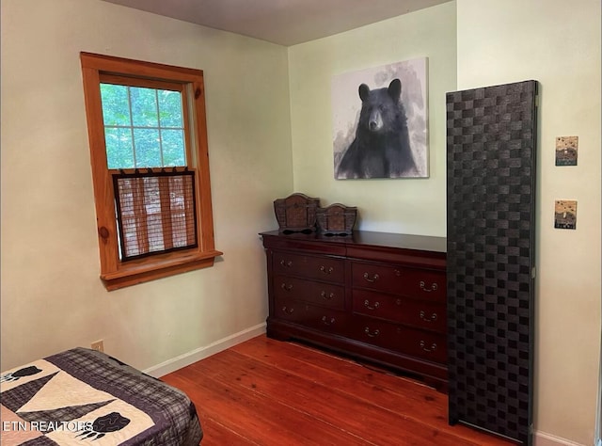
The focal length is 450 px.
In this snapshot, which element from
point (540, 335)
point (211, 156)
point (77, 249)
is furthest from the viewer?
point (211, 156)

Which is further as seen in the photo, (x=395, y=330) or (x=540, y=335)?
(x=395, y=330)

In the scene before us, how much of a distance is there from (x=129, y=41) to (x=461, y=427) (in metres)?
2.95

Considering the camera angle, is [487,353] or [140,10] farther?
[140,10]

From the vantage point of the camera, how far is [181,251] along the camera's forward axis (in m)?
3.21

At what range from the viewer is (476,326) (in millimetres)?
2256

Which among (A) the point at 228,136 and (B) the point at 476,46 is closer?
(B) the point at 476,46

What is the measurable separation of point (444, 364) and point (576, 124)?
60.8 inches

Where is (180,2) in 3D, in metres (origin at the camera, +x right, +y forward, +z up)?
(-0.73, 2.71, 1.32)

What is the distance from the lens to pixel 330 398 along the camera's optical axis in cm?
272

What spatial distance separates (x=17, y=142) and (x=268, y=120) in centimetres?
189

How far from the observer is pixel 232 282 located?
355cm

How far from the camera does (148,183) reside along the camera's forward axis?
2.96 m

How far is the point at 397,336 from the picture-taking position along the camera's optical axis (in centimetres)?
294

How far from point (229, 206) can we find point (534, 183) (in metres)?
2.16

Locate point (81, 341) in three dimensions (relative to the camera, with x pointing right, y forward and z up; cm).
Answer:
(-131, 269, -70)

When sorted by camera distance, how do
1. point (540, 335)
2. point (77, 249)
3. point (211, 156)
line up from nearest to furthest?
1. point (540, 335)
2. point (77, 249)
3. point (211, 156)

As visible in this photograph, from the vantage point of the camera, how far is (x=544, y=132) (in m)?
2.03

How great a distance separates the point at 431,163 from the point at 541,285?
4.11 ft

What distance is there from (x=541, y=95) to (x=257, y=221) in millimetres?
2297

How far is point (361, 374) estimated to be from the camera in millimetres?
3012

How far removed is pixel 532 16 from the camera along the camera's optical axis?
2010mm

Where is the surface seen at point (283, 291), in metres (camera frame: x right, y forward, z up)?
(-0.14, 3.60, -0.54)
